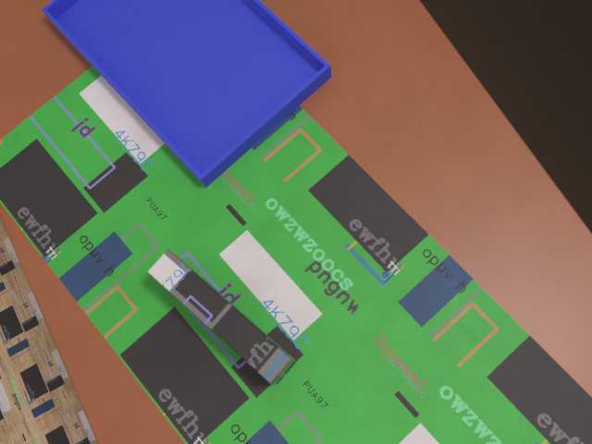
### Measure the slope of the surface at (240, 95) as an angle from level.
0°

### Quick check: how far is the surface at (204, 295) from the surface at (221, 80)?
25.1 cm

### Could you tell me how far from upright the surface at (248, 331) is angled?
90°

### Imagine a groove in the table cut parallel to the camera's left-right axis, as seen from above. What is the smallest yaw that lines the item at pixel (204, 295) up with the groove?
41°

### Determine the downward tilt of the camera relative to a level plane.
74°

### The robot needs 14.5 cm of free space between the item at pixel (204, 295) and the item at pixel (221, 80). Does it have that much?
no

